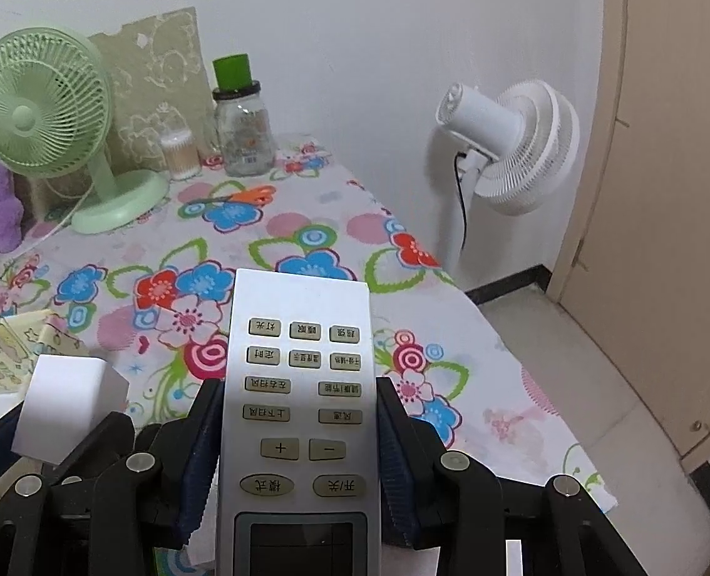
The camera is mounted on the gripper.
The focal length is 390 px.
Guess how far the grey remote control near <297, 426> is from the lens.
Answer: 96 mm
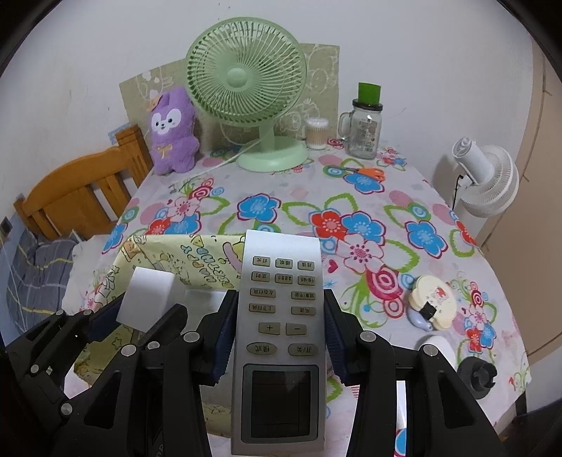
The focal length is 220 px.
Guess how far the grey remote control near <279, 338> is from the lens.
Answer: 92 mm
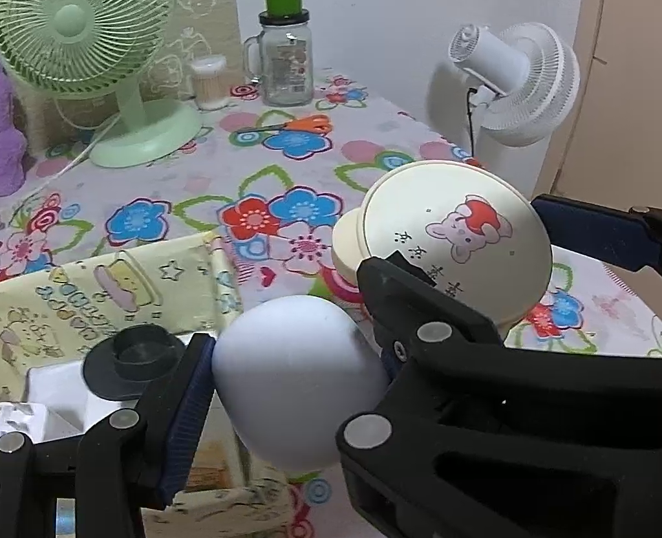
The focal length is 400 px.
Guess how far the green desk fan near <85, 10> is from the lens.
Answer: 268 mm
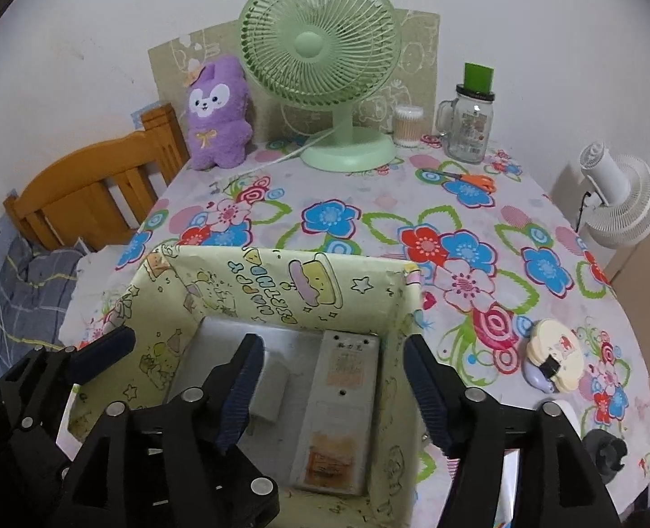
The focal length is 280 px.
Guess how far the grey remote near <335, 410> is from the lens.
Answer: 168 mm
